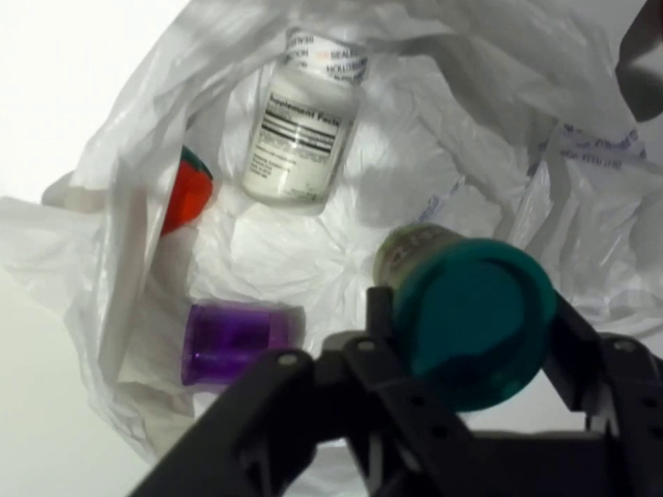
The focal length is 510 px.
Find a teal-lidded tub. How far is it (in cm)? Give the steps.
Pixel: (472, 316)
Edges: (393, 304), (547, 344)
Size in the image = sqrt((547 - 393)**2 + (344 - 304)**2) = 159 px
Actual size ~ 4.7 cm
Distance = focal length * actual size / size in the image = 510 * 4.7 / 159 = 15.1 cm
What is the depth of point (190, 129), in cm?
26.9
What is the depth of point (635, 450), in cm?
8.2
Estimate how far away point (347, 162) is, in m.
0.29
